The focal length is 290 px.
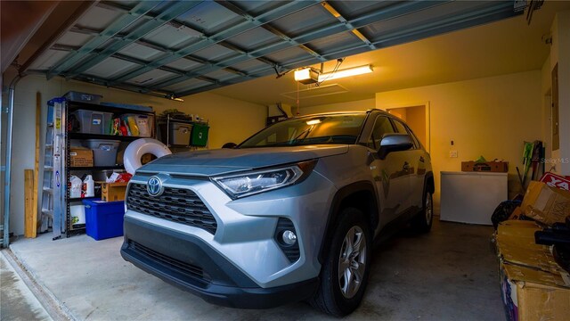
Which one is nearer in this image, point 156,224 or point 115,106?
point 156,224

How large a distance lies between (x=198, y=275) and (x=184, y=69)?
3.35 meters

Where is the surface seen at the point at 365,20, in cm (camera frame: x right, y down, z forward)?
(74, -128, 266)

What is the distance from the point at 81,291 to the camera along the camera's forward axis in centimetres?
225

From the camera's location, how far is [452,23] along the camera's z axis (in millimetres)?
2742

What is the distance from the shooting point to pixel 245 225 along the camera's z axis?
1.35m

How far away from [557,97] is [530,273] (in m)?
2.88

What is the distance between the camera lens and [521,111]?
533cm

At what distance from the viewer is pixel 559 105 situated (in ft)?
10.2

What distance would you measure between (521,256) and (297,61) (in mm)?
2984

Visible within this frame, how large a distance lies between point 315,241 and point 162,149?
12.5 feet

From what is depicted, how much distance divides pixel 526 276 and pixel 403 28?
7.87ft

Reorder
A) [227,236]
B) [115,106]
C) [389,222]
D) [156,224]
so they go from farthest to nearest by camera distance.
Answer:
1. [115,106]
2. [389,222]
3. [156,224]
4. [227,236]

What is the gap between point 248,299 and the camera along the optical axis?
1.33 meters

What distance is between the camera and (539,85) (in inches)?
204

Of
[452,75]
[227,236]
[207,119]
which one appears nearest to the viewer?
[227,236]

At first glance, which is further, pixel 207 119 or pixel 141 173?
pixel 207 119

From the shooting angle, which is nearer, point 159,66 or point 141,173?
point 141,173

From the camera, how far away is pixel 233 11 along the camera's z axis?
2.49 m

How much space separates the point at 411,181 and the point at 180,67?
10.8 feet

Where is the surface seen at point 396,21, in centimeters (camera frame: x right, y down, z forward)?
(108, -133, 279)

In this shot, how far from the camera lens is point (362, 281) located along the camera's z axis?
194 cm

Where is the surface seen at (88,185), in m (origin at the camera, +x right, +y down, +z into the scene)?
(-2.78, 0.35, 4.11)
